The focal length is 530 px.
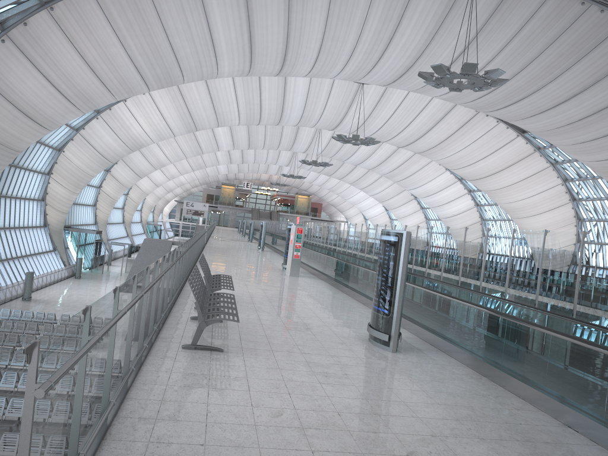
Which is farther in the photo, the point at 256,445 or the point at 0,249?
the point at 0,249

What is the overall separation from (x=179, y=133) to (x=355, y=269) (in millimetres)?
37879

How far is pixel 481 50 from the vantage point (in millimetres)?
29045

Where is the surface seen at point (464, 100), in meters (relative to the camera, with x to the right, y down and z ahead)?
(10.87, -8.62, 35.64)

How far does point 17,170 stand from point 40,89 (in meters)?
13.2

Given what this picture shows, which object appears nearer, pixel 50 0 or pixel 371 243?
pixel 371 243

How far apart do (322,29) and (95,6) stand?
36.6 ft

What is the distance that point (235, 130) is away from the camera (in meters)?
62.9

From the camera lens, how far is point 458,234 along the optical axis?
481 inches

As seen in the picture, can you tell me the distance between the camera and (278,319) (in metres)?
9.75

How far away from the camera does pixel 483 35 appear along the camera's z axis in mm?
28032

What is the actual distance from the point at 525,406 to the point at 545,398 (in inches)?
10.3

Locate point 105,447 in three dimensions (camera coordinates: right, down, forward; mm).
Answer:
(-1420, 1569, 3766)

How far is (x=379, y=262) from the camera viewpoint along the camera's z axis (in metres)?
8.64

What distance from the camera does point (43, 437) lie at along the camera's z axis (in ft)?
9.01

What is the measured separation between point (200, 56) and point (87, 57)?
5.83m

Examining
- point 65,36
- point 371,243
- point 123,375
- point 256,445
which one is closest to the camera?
point 256,445

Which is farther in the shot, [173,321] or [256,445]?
[173,321]

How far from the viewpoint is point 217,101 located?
44895 millimetres

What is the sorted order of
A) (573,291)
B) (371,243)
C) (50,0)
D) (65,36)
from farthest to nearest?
1. (65,36)
2. (50,0)
3. (371,243)
4. (573,291)

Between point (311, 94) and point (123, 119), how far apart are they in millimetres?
15854

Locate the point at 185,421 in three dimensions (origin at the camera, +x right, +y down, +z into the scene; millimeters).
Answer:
(-992, 1623, 4408)

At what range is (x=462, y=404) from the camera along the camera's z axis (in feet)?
19.2
